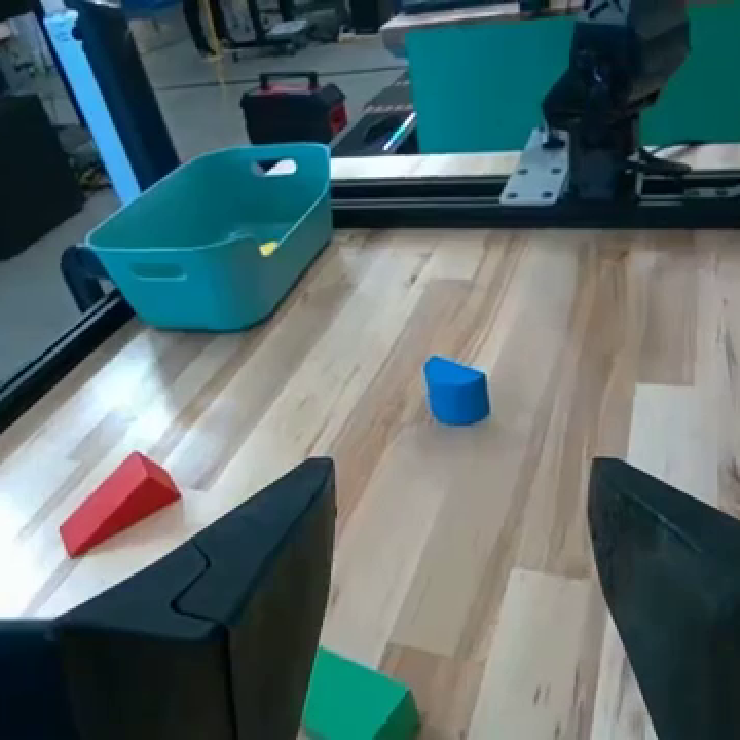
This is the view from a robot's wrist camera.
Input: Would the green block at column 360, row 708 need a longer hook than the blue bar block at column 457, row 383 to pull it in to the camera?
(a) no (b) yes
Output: a
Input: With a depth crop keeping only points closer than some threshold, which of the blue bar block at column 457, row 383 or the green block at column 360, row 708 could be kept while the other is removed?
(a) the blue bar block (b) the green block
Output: b
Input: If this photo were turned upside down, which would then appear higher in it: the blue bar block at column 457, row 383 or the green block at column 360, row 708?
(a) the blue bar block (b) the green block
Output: b
